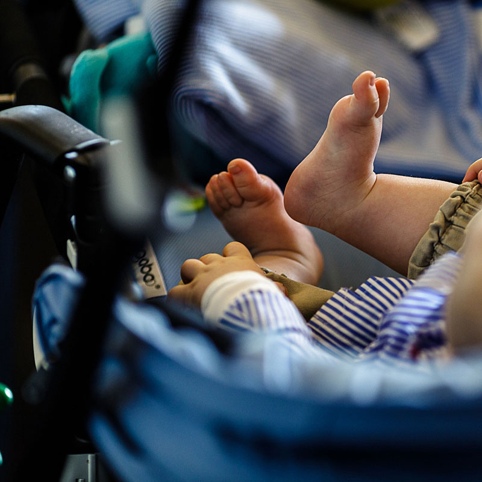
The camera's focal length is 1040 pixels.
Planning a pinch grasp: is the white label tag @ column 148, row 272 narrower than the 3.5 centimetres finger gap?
yes
